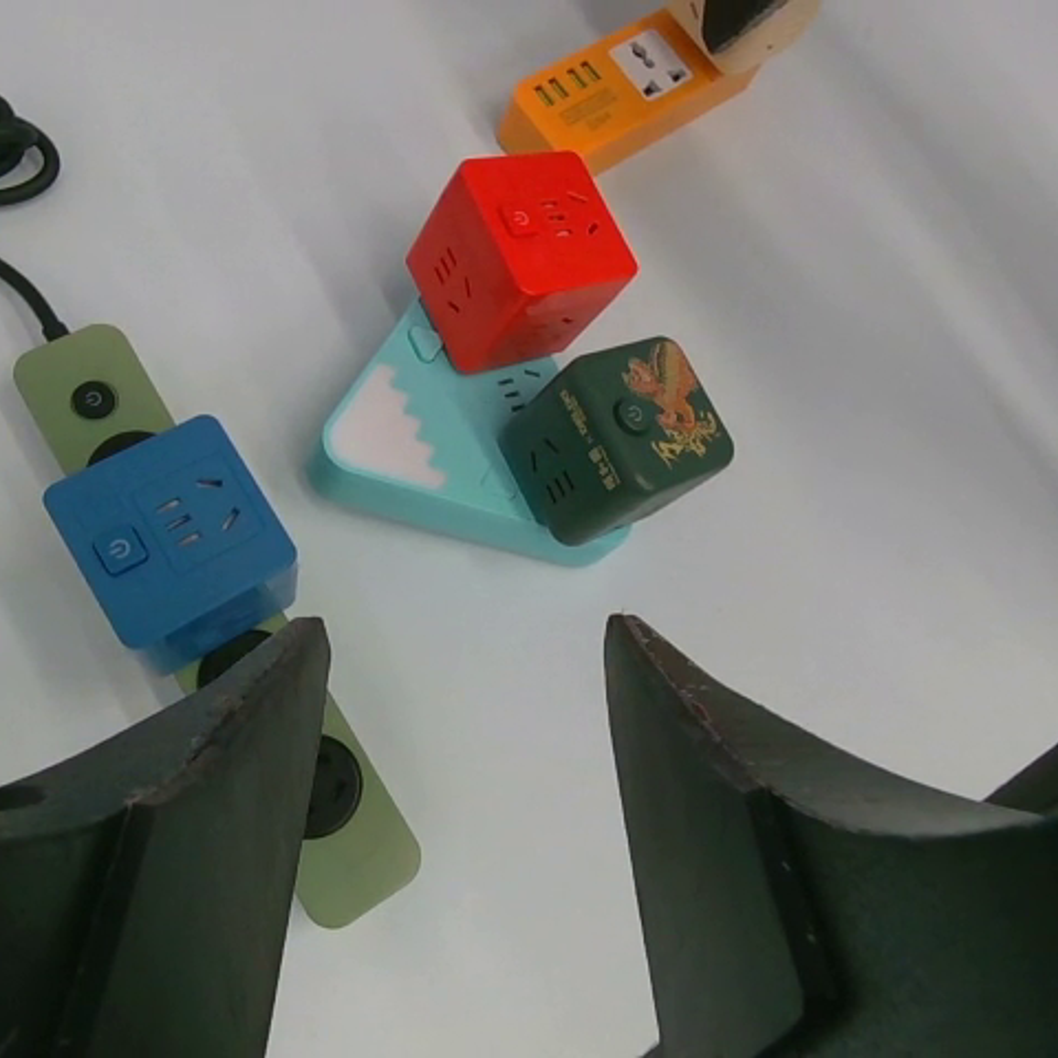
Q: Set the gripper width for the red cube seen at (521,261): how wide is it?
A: 82 millimeters
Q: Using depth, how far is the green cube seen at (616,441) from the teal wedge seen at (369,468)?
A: 98 millimeters
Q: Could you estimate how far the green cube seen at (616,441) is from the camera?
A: 300 millimeters
